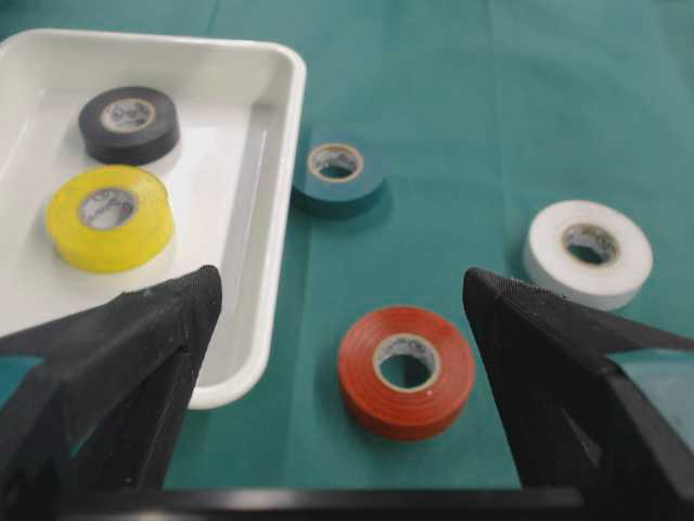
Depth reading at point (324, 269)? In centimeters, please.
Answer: 43.5 centimeters
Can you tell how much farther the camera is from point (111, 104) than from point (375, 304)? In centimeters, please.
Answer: 6.7 centimeters
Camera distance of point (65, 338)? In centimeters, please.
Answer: 11.1 centimeters
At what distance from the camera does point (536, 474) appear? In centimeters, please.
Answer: 12.4 centimeters
